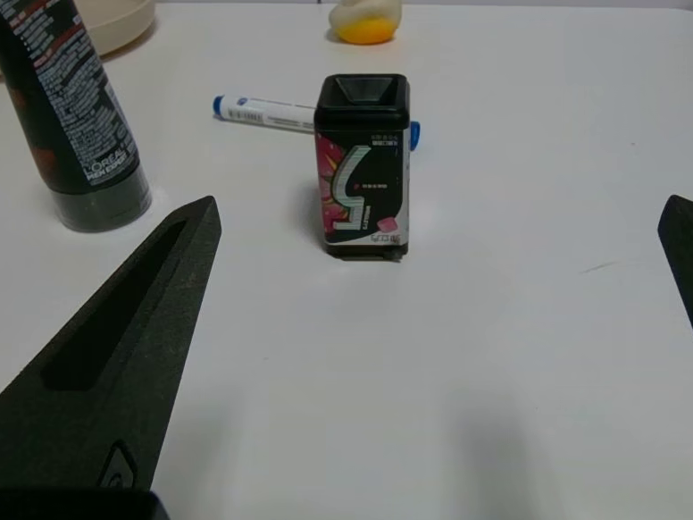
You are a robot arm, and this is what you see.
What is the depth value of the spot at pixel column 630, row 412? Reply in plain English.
23.6 centimeters or so.

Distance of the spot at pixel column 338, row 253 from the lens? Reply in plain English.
31.8 centimeters.

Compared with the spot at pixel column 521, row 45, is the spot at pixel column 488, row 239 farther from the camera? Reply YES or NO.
NO

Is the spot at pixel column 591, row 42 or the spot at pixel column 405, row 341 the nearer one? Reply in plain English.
Looks like the spot at pixel column 405, row 341.

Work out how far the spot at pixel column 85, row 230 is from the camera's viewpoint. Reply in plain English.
Its depth is about 34.4 centimeters.

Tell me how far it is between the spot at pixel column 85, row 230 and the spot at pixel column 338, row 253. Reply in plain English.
That's roughly 14.8 centimeters.

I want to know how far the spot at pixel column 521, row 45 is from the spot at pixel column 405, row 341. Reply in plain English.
Close to 38.4 centimeters.

